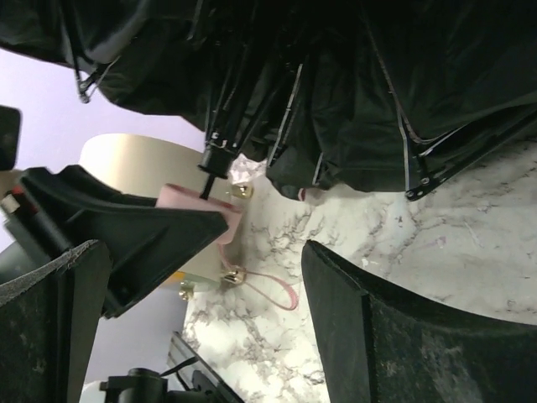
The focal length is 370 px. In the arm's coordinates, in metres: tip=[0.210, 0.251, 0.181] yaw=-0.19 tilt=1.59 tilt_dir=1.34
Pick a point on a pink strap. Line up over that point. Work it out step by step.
Pink strap: pixel (287, 287)
Going straight down, the gripper lands at: (496, 315)
Gap right in the image ≈ -0.186 m
Gap up in the image ≈ 0.115 m
Image right, in the arm's axes = (cos(yaw), sin(yaw)) = (cos(-0.19), sin(-0.19)) = (0.982, -0.189)
Image up, in the arm's axes = (-sin(yaw), cos(yaw)) = (0.189, 0.982)
Move = gap right * image right + gap up * image up = -0.186 * (0.982, -0.189) + 0.115 * (0.189, 0.982) = (-0.161, 0.148) m
Goal = tip + move = (0.210, 0.251) + (-0.161, 0.148) = (0.049, 0.399) m
Distance to move = sqrt((-0.161)^2 + 0.148^2) = 0.219 m
Lined up already (within 0.02 m)? 0.219 >= 0.02, so no
